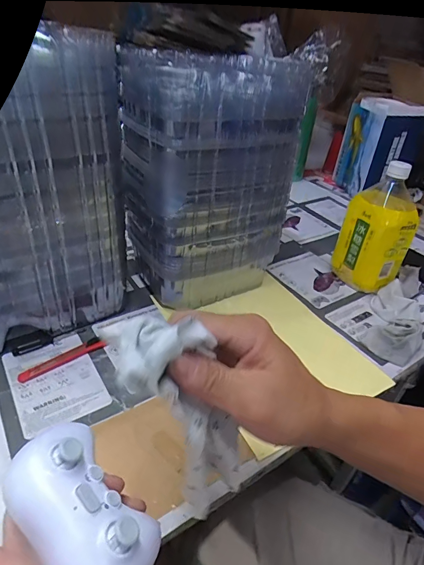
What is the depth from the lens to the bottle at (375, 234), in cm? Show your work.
Edges: (406, 162), (352, 287)
Actual span parallel to the image plane ≈ 21.4 cm
Span in pixels = √((406 − 352)² + (287 − 162)²) = 136 px
Focal length ≈ 370 px
Depth = focal length × actual span / span in pixels = 370 × 21.4 / 136 = 58.2 cm
